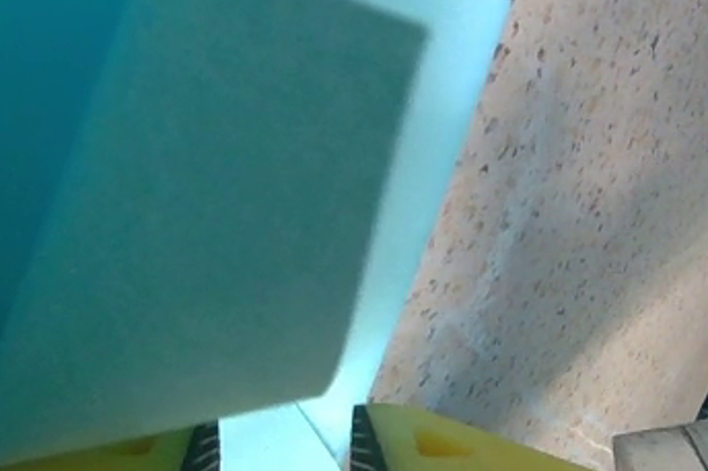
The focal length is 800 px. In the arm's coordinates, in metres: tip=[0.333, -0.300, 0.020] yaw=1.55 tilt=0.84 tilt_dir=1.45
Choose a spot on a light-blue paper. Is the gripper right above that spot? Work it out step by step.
Light-blue paper: at (186, 112)
Going straight down, the gripper lands at: (243, 411)
Offset right in the image ≈ -0.005 m
Offset up in the image ≈ 0.043 m
Image right, in the arm's axes = (cos(yaw), sin(yaw)) = (cos(1.55), sin(1.55)) = (0.021, 1.000)
Image up, in the arm's axes = (-sin(yaw), cos(yaw)) = (-1.000, 0.021)
Move = offset right · image right + offset up · image up = -0.005 · (0.021, 1.000) + 0.043 · (-1.000, 0.021) = (-0.043, -0.004) m
New position = tip + move = (0.333, -0.300) + (-0.043, -0.004) = (0.290, -0.304) m
Distance to move = √((-0.043)² + (-0.004)²) = 0.043 m
Lined up (within 0.02 m)? 0.043 ≥ 0.02, so no
